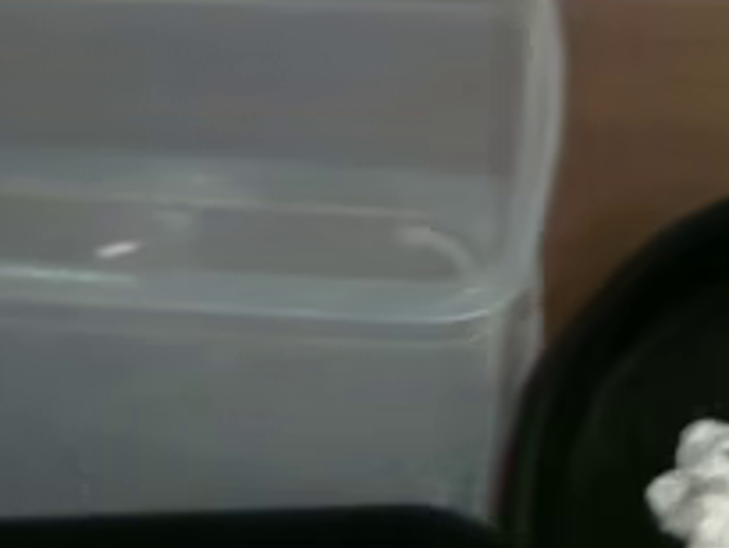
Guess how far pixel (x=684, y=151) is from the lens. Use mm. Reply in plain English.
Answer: Measured from the camera, pixel (x=684, y=151) is 468mm away.
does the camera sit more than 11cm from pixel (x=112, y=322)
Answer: yes
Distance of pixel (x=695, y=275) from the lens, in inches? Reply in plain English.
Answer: The distance from the camera to pixel (x=695, y=275) is 15.0in.
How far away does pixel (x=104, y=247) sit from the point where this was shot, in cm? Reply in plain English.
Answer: From the viewpoint of this photo, pixel (x=104, y=247) is 43.0cm away.
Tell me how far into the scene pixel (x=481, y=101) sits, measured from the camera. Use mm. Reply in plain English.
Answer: Pixel (x=481, y=101) appears at a camera distance of 412mm.
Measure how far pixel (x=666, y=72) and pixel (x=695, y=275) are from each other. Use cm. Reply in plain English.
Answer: The actual distance between pixel (x=666, y=72) and pixel (x=695, y=275) is close to 17.5cm.
